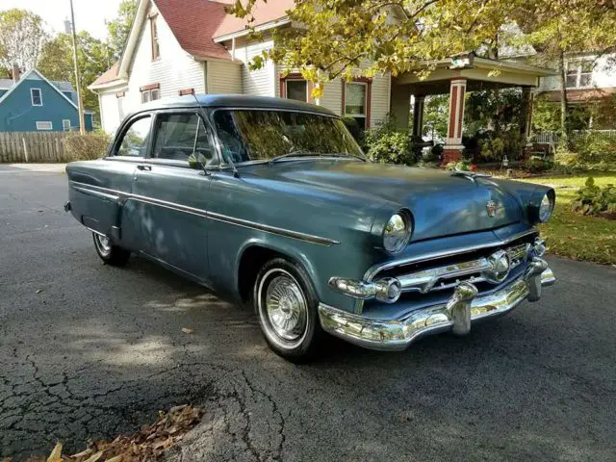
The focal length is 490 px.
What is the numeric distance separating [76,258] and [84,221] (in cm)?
66

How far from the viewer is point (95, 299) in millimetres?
4523

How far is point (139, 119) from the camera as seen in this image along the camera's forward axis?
475cm

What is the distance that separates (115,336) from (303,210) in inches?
74.5

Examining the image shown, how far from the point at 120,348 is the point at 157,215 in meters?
1.18

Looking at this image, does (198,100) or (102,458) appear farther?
(198,100)

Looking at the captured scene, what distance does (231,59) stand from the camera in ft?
57.7

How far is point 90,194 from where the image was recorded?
5211 millimetres

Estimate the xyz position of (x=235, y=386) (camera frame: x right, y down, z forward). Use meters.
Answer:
(-0.45, 0.95, 3.02)

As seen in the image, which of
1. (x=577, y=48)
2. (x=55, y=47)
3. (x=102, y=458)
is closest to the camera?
(x=102, y=458)

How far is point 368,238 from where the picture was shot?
8.58 feet

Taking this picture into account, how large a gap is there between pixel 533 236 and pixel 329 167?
1.59 m

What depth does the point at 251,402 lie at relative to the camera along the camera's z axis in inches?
111

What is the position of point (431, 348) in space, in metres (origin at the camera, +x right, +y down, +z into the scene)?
(0.89, 0.85, 3.56)

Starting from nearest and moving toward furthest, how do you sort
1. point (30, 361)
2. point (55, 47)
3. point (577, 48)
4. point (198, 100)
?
point (30, 361), point (198, 100), point (577, 48), point (55, 47)

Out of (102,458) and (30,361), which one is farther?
(30,361)

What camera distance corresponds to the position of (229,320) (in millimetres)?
4070

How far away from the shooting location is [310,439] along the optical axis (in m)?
2.51

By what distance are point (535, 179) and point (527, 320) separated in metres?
10.4

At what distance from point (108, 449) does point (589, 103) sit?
22267mm

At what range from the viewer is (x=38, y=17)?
50406mm

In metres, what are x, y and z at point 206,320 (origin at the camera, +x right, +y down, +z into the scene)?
(-0.84, 0.74, 4.07)
